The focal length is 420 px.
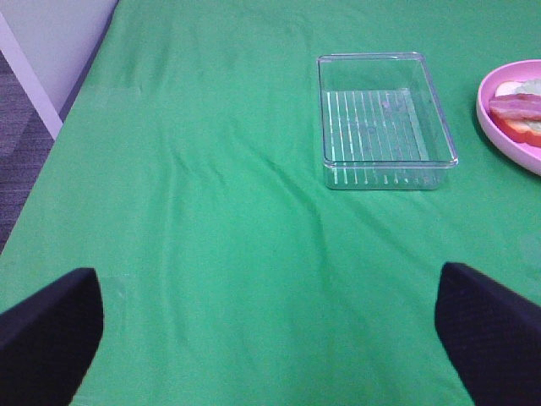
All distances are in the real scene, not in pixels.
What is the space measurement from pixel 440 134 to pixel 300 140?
6.21 inches

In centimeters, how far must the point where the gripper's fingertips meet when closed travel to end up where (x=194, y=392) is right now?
25.8

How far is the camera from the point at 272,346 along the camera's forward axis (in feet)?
1.162

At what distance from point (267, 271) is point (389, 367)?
132 millimetres

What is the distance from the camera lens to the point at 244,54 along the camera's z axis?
631mm

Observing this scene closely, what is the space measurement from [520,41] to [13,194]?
63.70 inches

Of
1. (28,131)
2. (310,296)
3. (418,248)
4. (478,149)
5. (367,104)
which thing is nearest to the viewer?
(310,296)

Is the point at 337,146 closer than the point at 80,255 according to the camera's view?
No

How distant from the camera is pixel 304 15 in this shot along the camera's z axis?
69.8cm

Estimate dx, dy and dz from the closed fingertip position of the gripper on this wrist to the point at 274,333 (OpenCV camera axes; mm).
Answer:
(5, 97, 240)

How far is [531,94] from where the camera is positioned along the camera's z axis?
501mm

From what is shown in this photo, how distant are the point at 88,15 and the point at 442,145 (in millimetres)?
553

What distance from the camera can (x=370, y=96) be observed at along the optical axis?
1.838ft

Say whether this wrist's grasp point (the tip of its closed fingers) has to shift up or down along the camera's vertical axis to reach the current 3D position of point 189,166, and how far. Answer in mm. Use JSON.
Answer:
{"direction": "up", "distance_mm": 53}

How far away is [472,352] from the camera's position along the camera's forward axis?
4.10 inches

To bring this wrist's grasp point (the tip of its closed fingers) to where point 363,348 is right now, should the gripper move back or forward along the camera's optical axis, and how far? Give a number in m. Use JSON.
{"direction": "forward", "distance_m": 0.230}

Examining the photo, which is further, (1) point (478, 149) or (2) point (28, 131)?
(2) point (28, 131)

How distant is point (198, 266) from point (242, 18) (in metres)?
0.462

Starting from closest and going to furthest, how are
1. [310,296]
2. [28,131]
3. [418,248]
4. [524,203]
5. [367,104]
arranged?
[310,296], [418,248], [524,203], [367,104], [28,131]

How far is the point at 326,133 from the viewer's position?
518mm

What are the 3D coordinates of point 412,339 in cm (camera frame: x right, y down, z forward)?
(12.1, 13.1, 35.4)

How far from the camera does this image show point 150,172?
48.5 cm

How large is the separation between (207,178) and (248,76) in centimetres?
19.6

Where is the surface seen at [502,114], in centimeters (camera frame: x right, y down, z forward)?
(27.1, -8.1, 48.8)

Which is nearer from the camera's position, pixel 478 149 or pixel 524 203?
pixel 524 203

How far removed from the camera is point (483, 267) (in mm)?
394

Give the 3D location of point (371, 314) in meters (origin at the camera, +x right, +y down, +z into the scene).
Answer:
(0.090, 0.114, 0.369)
